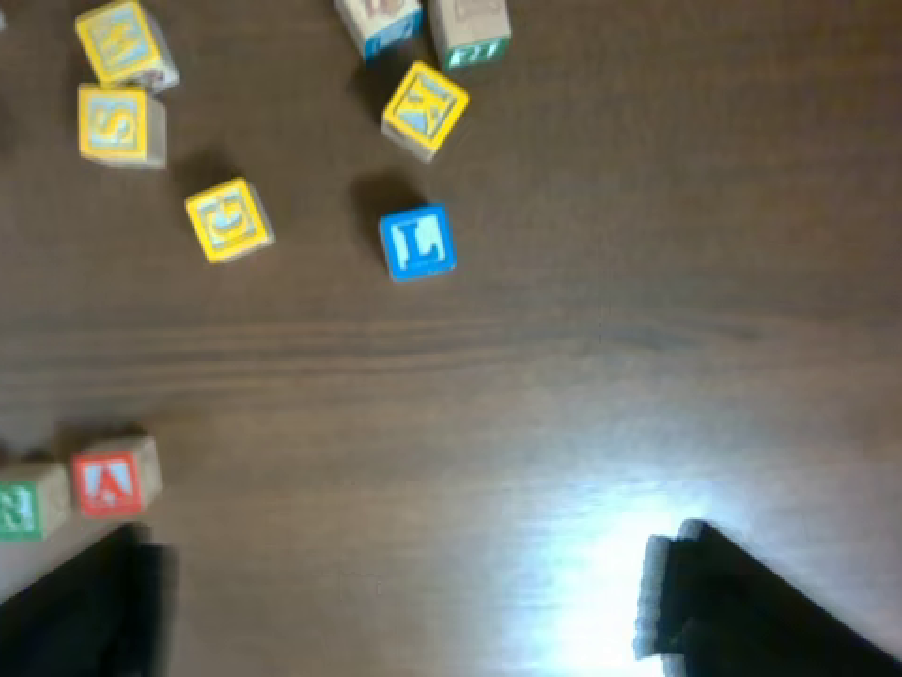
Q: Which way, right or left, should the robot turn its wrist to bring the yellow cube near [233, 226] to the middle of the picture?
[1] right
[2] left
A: 2
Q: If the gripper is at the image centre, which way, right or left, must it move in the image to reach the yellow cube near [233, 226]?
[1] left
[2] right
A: 1
